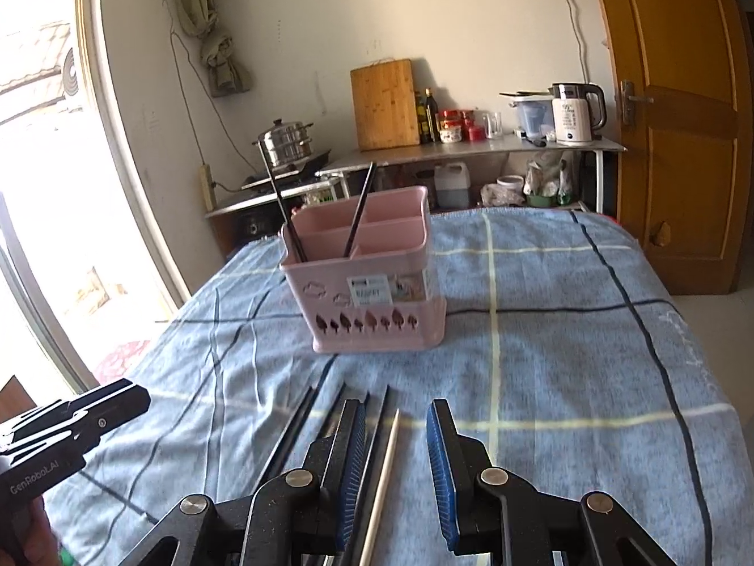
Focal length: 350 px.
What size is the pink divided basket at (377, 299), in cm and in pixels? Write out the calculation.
Real size: about 17.1 cm
Edge pixels: (348, 199), (374, 351)
Apparent size = sqrt((374 - 348)^2 + (351 - 199)^2) = 154 px
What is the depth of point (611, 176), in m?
1.134
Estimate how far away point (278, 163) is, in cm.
141.0
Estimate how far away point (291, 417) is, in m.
0.312
